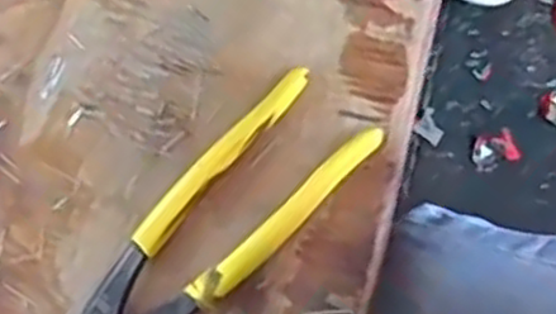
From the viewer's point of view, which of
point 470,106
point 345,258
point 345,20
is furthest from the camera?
point 470,106

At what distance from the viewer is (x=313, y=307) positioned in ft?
1.16

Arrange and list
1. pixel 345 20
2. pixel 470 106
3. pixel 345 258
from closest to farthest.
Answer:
pixel 345 258
pixel 345 20
pixel 470 106

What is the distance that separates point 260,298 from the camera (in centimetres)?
35.6

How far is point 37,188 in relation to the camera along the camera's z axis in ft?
1.24

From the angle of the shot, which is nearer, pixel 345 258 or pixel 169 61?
pixel 345 258

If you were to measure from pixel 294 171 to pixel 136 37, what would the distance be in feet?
0.33

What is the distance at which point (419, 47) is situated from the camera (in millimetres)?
390

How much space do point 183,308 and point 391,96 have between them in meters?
0.13

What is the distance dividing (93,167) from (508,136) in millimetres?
914

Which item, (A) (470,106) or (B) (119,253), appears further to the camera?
(A) (470,106)

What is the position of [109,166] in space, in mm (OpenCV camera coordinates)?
(-74, 4, 380)

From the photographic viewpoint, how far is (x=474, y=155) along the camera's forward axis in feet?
3.96

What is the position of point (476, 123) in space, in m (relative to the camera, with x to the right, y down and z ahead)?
(0.278, -0.047, 1.212)

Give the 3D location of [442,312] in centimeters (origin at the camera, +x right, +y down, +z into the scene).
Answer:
(9.3, 8.7, 48.6)

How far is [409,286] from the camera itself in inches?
19.37

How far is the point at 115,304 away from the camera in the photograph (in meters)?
0.35

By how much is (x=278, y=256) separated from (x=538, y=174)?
0.91m

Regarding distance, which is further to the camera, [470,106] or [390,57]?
[470,106]

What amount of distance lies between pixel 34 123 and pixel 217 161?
8.8cm

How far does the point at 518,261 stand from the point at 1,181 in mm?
289

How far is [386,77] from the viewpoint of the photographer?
0.39 m

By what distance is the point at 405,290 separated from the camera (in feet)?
1.61
